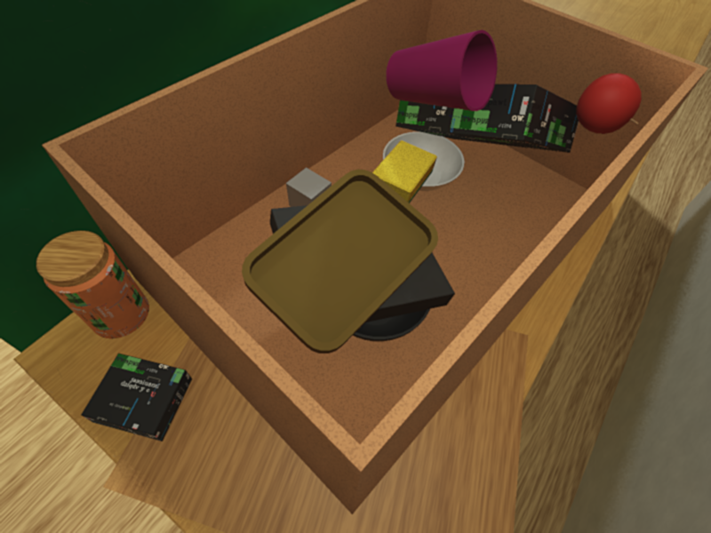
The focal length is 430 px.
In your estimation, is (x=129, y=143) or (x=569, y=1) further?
(x=569, y=1)

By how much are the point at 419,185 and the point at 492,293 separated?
0.17 m

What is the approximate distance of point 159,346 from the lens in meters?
0.53

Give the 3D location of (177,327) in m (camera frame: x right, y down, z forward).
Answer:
(-0.222, 0.076, 0.540)

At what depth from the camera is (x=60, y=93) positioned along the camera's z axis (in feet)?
1.85

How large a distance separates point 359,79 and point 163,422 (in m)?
0.54

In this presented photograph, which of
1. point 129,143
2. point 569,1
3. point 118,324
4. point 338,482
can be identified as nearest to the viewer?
point 338,482

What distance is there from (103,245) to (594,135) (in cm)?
66.3

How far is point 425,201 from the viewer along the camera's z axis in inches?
26.40

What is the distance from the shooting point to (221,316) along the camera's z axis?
0.987ft

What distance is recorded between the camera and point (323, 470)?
0.37 meters

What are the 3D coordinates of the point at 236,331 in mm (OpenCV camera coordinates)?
(-81, 44, 294)

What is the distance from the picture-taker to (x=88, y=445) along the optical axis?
123.3 centimetres

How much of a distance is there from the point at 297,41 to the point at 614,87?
389 mm

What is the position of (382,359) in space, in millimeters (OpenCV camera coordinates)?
(32, 111, 517)

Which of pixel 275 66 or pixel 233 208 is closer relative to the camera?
pixel 275 66

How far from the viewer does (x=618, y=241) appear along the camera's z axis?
1.73 meters

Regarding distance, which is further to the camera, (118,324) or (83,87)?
(83,87)

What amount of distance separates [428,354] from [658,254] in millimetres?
1613

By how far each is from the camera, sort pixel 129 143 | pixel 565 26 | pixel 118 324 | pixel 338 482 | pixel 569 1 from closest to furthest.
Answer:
pixel 338 482 → pixel 129 143 → pixel 118 324 → pixel 565 26 → pixel 569 1

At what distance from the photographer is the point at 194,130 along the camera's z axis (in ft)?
1.64

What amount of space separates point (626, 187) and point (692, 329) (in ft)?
2.10

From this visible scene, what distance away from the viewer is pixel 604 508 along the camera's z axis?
994 mm
